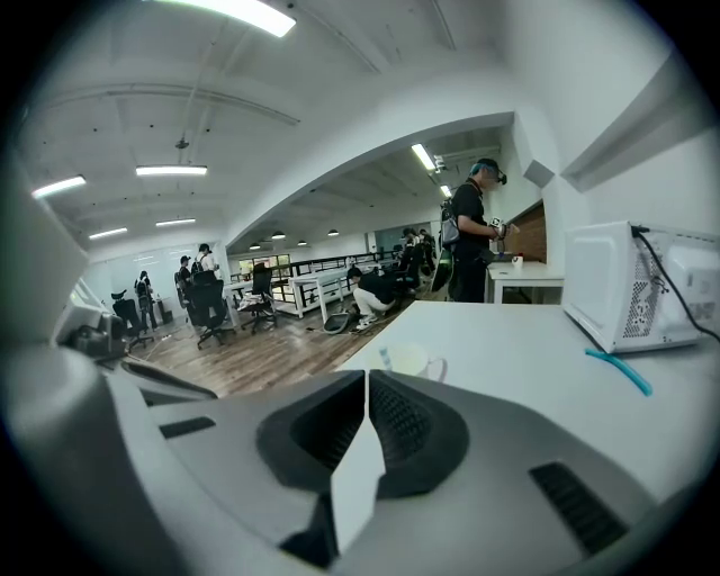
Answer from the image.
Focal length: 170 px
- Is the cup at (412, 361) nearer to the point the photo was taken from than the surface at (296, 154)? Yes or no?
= Yes.
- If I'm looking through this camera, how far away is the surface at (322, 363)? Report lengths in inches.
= 60.5
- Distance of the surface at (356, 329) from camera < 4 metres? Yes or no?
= Yes.
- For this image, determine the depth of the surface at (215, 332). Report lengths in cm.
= 223.6
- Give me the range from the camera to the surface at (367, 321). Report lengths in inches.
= 90.8
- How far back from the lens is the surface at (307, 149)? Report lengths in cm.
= 210.0
